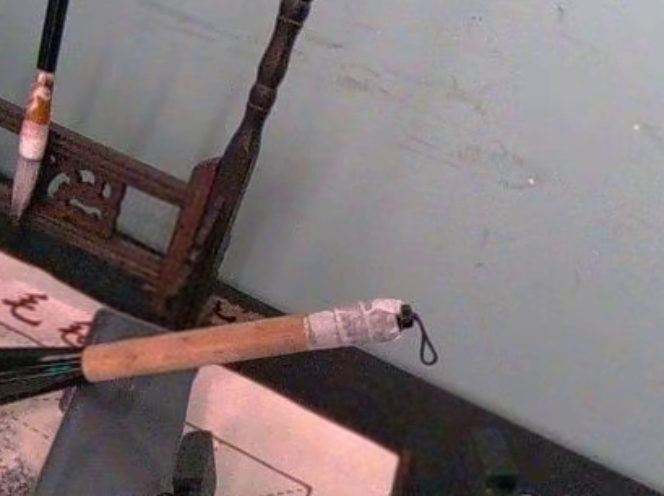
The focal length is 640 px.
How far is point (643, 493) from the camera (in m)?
0.41
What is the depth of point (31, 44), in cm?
44.5
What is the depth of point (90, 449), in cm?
21.7
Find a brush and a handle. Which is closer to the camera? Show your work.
Brush: at (36, 114), depth: about 30.4 cm
Handle: at (366, 321), depth: about 21.3 cm
Compare the depths: 21.3 < 30.4
Closer: handle
